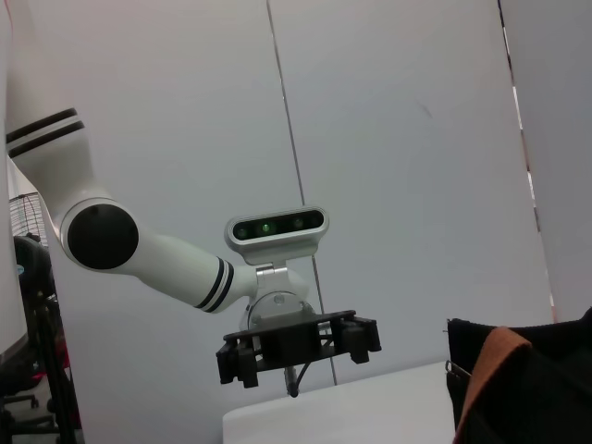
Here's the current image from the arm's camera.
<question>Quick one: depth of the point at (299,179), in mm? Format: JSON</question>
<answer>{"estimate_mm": 917}</answer>
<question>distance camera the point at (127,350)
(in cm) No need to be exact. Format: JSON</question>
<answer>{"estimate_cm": 87}</answer>
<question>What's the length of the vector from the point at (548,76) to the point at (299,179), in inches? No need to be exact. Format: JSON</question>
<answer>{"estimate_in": 17}</answer>
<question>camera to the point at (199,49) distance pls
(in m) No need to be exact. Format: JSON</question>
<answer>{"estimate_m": 0.89}</answer>
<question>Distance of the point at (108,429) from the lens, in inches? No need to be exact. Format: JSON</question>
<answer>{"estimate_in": 34}</answer>
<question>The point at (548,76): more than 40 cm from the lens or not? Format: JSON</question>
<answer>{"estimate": true}</answer>
